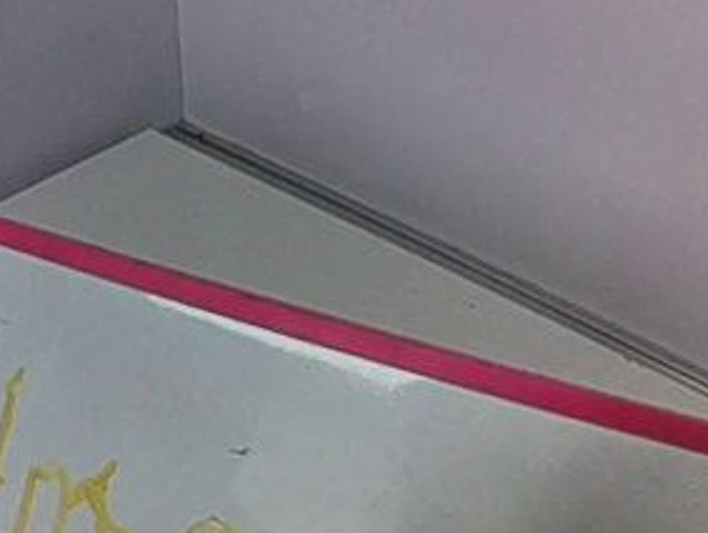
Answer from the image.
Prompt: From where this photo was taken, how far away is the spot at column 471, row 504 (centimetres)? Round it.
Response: roughly 15 centimetres

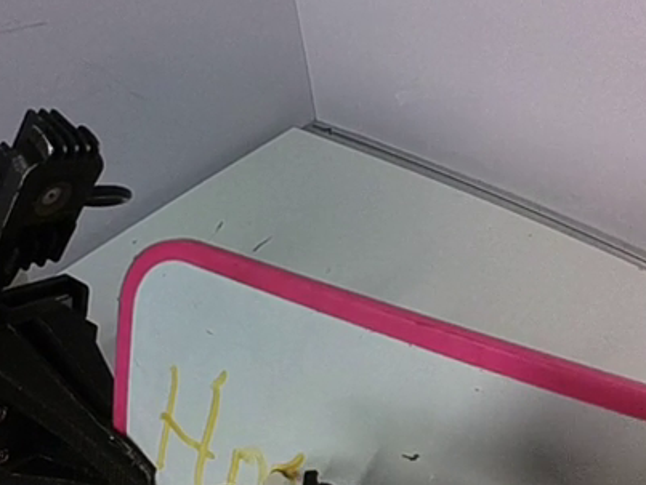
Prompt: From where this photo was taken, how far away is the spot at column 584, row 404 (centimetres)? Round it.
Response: roughly 10 centimetres

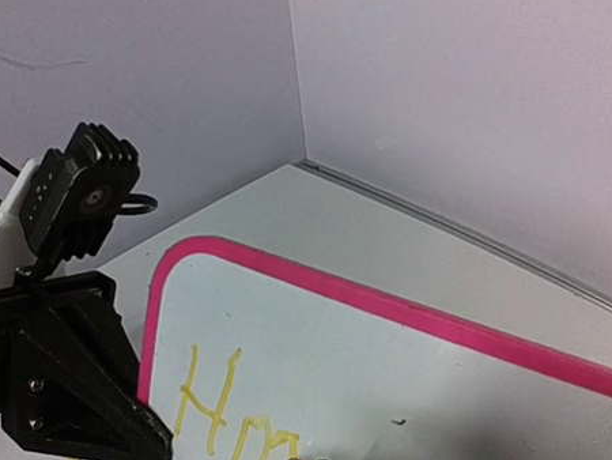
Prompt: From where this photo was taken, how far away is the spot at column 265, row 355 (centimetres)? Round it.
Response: roughly 13 centimetres

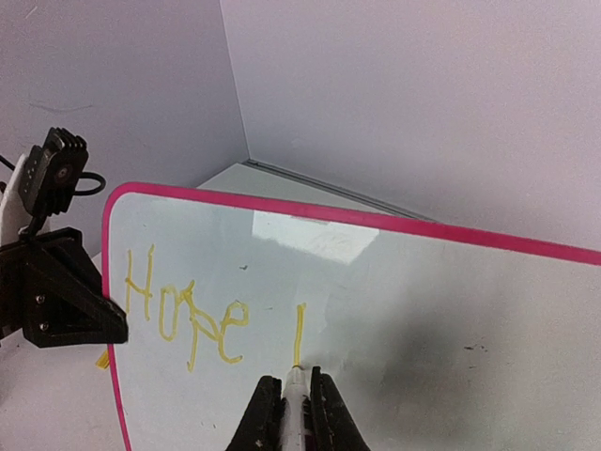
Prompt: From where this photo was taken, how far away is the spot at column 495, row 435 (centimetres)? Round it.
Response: roughly 10 centimetres

